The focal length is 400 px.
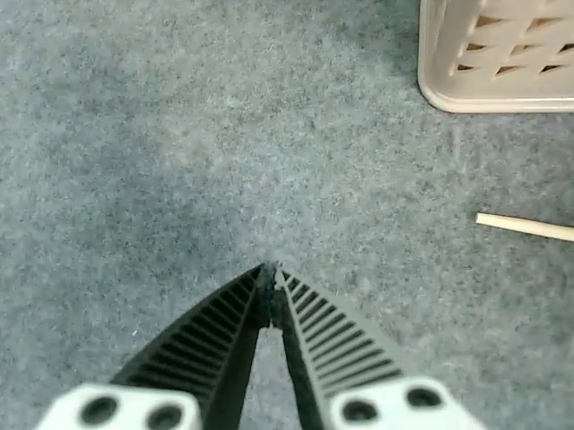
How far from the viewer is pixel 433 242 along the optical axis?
0.18 metres

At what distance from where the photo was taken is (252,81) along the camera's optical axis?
0.21m

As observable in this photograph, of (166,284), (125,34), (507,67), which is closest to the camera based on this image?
(507,67)

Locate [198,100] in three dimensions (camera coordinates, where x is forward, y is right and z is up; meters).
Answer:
(0.211, -0.046, 0.059)

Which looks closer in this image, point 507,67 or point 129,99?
point 507,67

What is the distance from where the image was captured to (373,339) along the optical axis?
9.3cm

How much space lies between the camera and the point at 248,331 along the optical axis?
112 millimetres

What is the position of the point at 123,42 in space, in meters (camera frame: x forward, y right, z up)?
(0.224, -0.090, 0.095)

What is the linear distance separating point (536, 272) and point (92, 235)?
20.8 cm

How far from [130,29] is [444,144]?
0.18 m

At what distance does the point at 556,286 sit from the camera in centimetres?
16.6

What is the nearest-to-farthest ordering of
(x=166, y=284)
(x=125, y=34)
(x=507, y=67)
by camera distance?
(x=507, y=67) → (x=166, y=284) → (x=125, y=34)

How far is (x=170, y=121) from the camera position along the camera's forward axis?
212mm

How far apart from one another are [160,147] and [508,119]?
0.17 m

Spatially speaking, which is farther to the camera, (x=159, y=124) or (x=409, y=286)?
(x=159, y=124)

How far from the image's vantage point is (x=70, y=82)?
227 mm

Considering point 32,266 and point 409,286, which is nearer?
point 409,286

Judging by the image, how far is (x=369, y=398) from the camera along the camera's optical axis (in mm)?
74

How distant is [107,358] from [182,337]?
127mm

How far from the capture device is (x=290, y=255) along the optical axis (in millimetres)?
186

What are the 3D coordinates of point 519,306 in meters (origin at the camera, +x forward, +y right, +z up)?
(0.166, 0.095, -0.038)

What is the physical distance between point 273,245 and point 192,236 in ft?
0.14

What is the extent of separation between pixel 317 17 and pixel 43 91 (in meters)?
0.16
